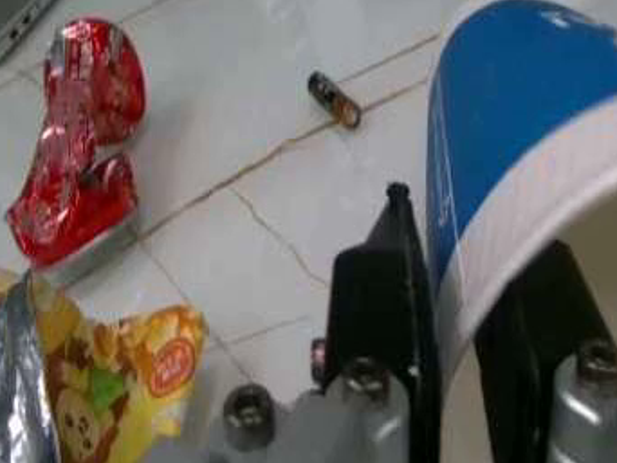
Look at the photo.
* **the spot at (x=356, y=96) distance to camera:** 29 cm.
* **nearer the camera, the spot at (x=300, y=80) or the spot at (x=24, y=6):** The spot at (x=300, y=80).
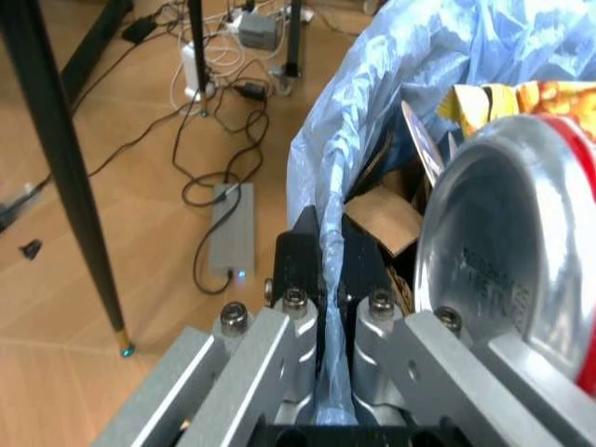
* **the spot at (x=207, y=47) distance to camera:** 148 cm.
* **nearer the camera, the spot at (x=236, y=110) or the spot at (x=189, y=199):** The spot at (x=189, y=199).
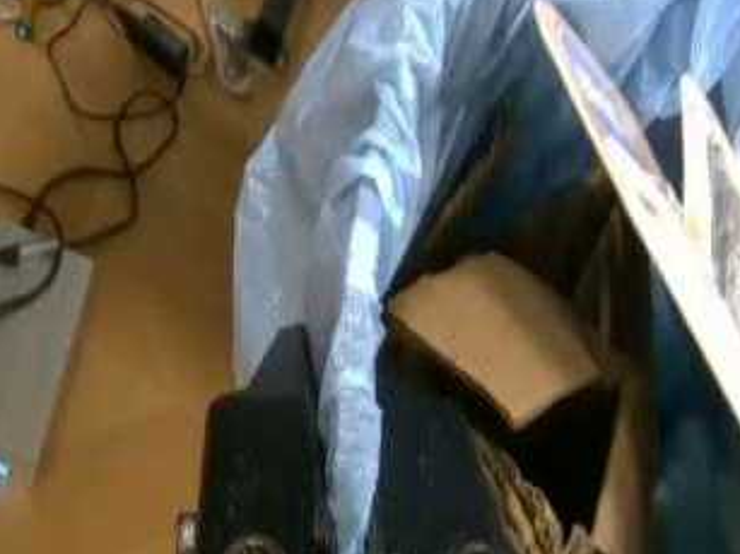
* **the spot at (x=92, y=160) distance to camera:** 116 cm.
* **nearer the camera, the spot at (x=15, y=140) or the spot at (x=71, y=427):** The spot at (x=71, y=427).
